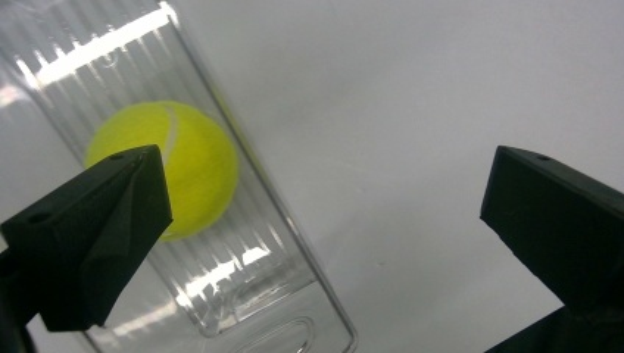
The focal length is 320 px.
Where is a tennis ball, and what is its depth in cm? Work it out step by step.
Pixel: (165, 124)
Opposite edges: (117, 111), (221, 213)
Apparent span = sqrt((221 - 117)^2 + (213 - 111)^2) = 146 px
Physical span: about 6.4 cm
Distance from the camera = focal length * physical span / apparent span = 320 * 6.4 / 146 = 14.0 cm
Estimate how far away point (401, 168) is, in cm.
21.5
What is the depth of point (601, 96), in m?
0.23
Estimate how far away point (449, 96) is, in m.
0.21
